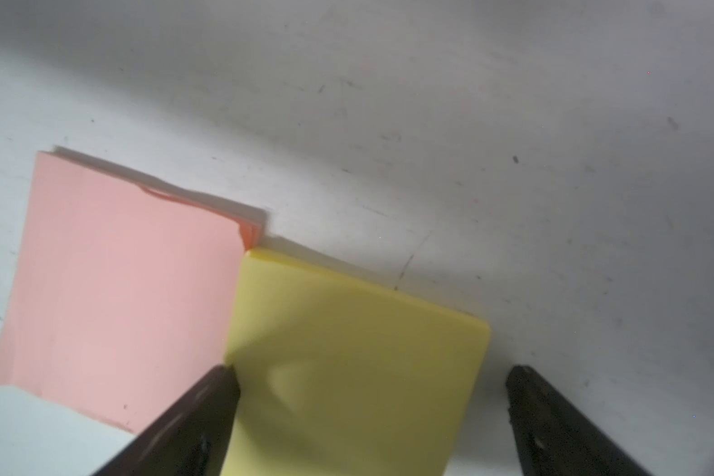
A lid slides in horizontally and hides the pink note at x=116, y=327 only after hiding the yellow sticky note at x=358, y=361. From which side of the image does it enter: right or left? Right.
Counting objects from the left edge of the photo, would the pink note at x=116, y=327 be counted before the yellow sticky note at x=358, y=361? Yes.
